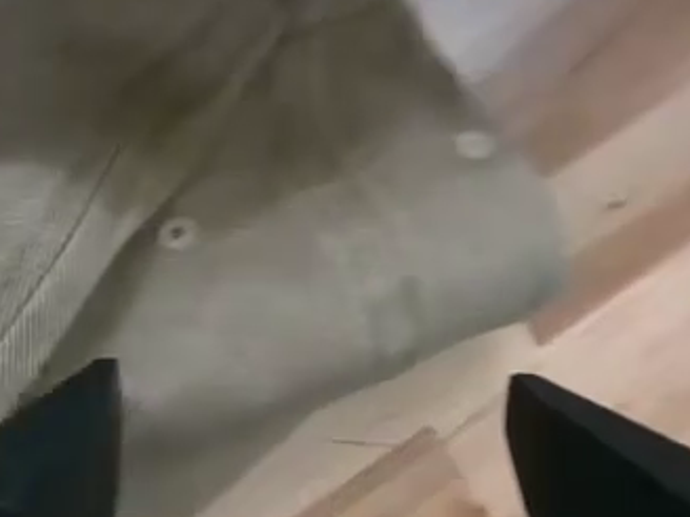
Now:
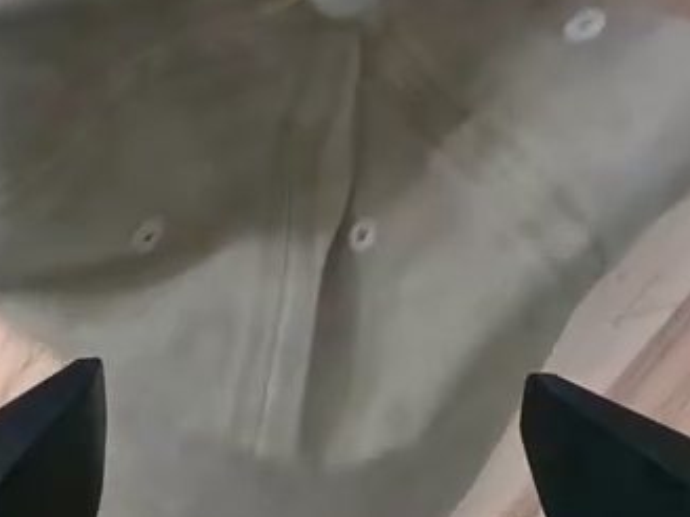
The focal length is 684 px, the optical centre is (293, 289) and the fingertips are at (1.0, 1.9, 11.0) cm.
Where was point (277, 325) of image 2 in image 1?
[40, 282]
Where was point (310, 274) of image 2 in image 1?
[104, 244]
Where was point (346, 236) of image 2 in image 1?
[157, 226]
